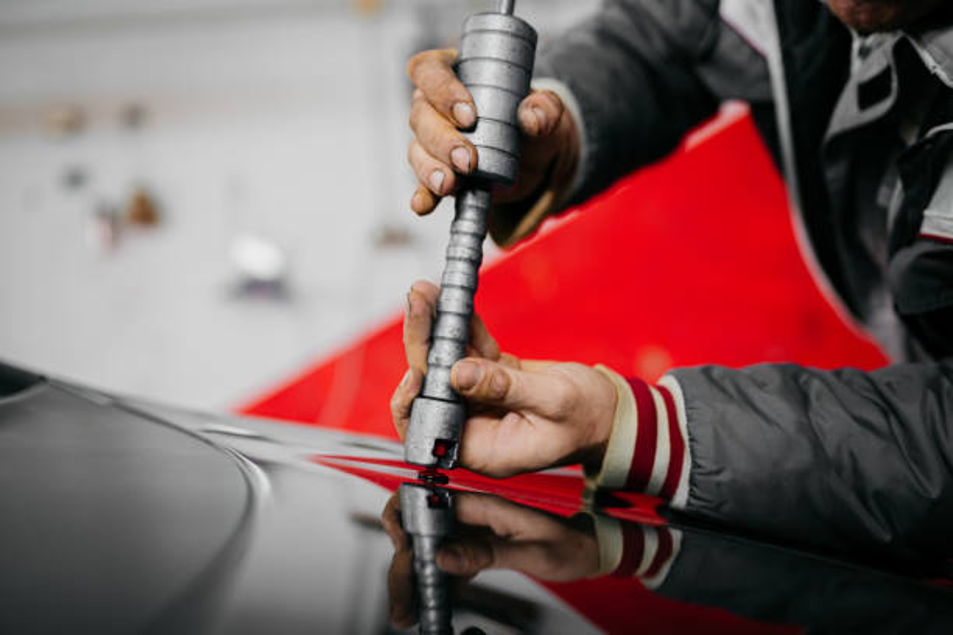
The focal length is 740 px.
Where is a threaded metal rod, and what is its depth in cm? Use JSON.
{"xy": [457, 291], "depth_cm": 37.8}
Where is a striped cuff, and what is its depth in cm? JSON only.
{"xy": [647, 441], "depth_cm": 41.4}
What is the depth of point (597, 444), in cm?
42.1
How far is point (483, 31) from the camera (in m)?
0.377
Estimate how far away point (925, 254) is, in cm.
47.2
